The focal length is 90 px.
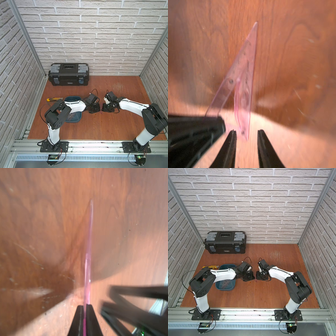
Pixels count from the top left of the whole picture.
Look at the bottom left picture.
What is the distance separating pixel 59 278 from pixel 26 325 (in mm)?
48

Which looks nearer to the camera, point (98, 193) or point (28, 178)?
point (28, 178)

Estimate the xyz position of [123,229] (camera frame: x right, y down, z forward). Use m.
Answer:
(0.060, -0.032, 0.143)

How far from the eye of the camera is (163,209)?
0.23 metres

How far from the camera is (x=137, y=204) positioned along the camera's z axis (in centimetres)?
15.2

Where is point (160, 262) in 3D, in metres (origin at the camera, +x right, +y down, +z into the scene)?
(0.259, 0.033, 0.314)

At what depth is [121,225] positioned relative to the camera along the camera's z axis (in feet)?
0.46

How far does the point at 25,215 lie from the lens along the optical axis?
69 millimetres

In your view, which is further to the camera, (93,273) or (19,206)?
(93,273)

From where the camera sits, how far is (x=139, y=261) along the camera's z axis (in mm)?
206

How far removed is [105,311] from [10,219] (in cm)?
12.1

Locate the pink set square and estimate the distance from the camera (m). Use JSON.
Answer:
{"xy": [88, 249], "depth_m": 0.110}

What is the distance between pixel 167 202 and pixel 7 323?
362mm

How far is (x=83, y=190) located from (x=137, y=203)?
108 millimetres

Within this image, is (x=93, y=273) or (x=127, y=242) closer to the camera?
(x=93, y=273)

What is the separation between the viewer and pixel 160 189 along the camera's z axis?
0.19 meters

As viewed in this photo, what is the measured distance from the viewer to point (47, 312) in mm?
95

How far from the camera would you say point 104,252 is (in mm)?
129
